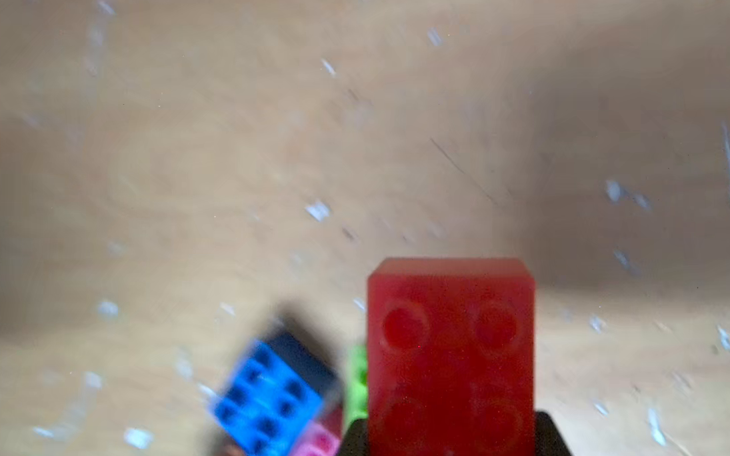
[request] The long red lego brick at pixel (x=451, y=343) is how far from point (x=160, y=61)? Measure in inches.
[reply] Roughly 7.8 inches in a straight line.
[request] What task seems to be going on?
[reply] A gripper seems to be picking up or placing toy building bricks.
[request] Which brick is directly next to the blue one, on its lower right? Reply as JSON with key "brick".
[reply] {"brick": "pink brick"}
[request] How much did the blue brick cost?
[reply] I can't tell the blue brick's price from a photo.
